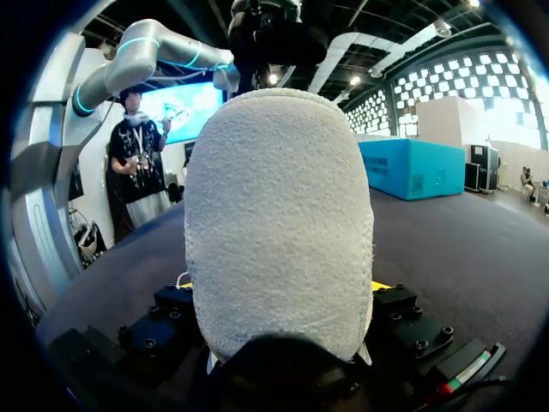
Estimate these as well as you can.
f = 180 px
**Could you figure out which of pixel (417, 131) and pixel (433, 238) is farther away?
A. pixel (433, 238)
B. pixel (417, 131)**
B. pixel (417, 131)

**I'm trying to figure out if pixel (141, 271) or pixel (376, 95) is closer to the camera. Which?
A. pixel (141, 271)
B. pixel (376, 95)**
A. pixel (141, 271)

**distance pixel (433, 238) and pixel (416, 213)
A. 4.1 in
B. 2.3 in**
A. 4.1 in

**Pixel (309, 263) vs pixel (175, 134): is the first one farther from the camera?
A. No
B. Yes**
A. No

